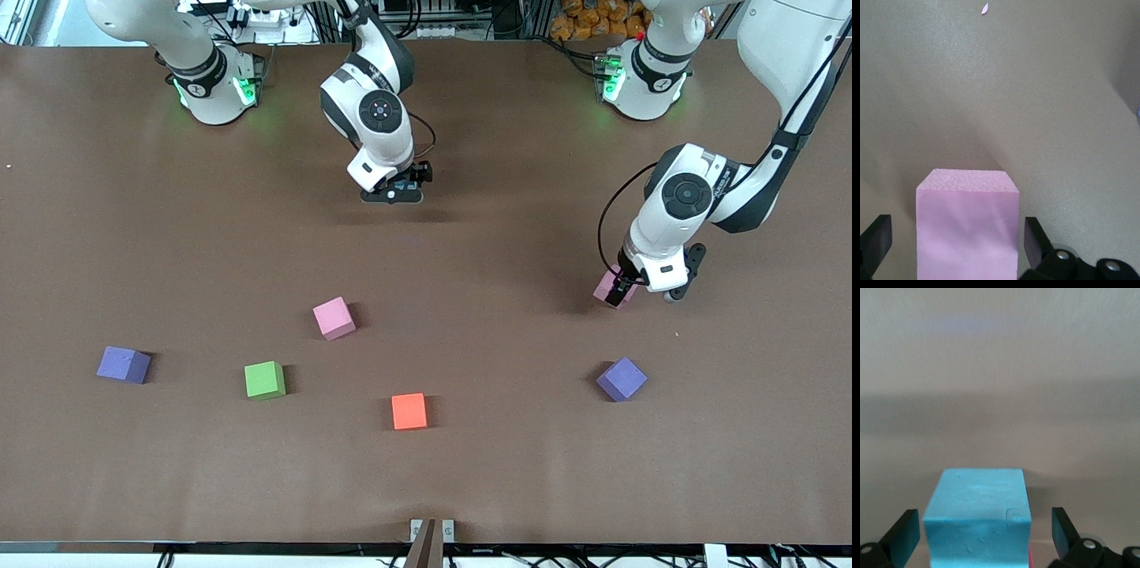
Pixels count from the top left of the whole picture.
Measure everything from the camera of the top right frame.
Question: Fingers closer to the pink block near (965, 228) or the small pink scrap near (984, 9)?
Answer: pink block

